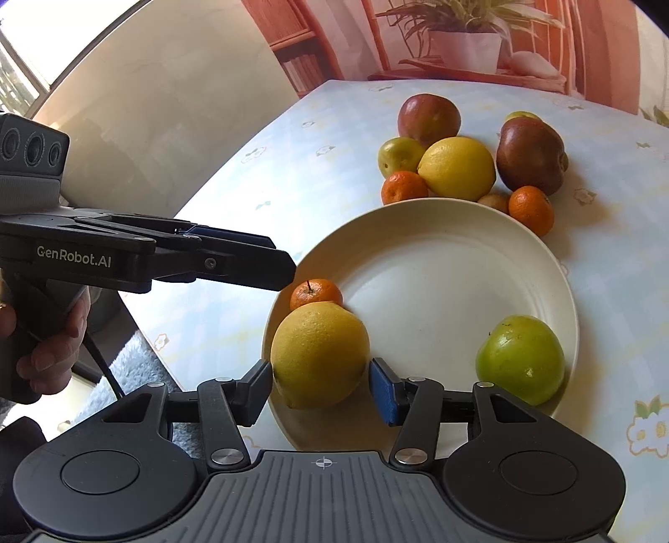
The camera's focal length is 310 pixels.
> What depth would a depth sensor at the camera report for the spot at pixel (477, 233)?
Around 7.9 in
> the depth at the spot at pixel (187, 357)?
Around 10.8 in
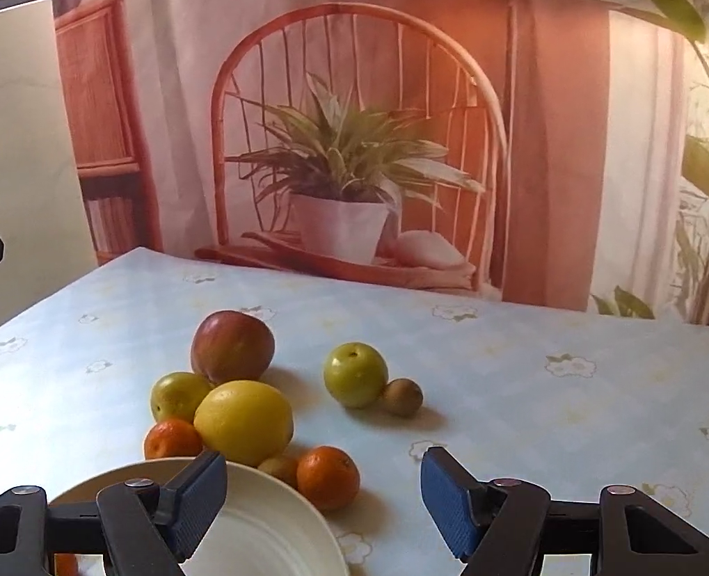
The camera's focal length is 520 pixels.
> What depth would a depth sensor at the camera report for the spot at pixel (522, 291)?
Around 24.7 in
> the depth at the spot at pixel (598, 362)?
Around 16.4 in
